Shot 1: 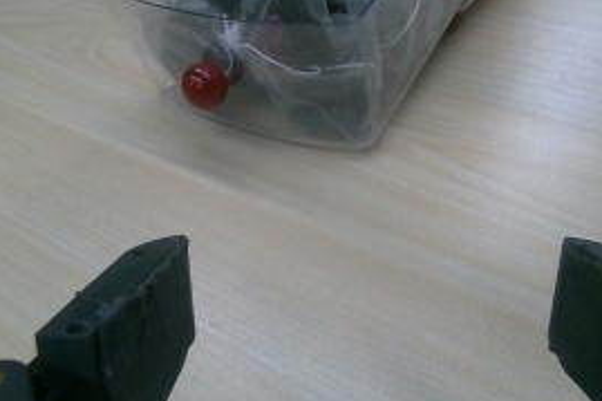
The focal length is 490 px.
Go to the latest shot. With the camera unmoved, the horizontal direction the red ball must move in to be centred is right.
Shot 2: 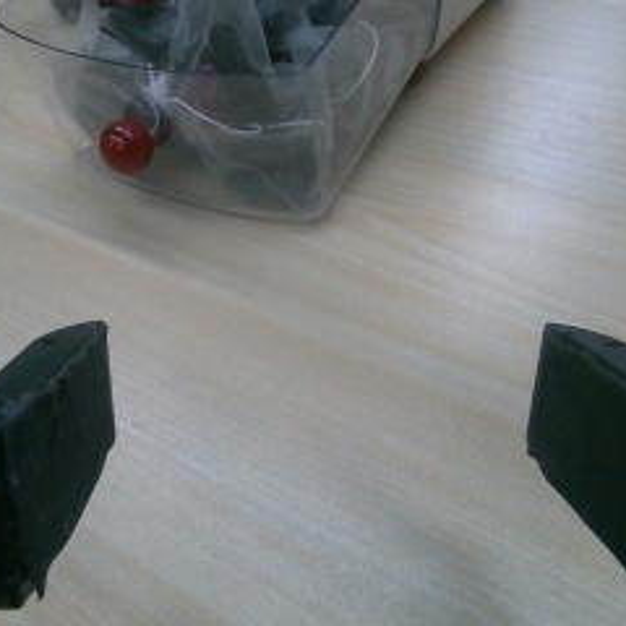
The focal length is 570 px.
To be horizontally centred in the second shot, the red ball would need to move right.
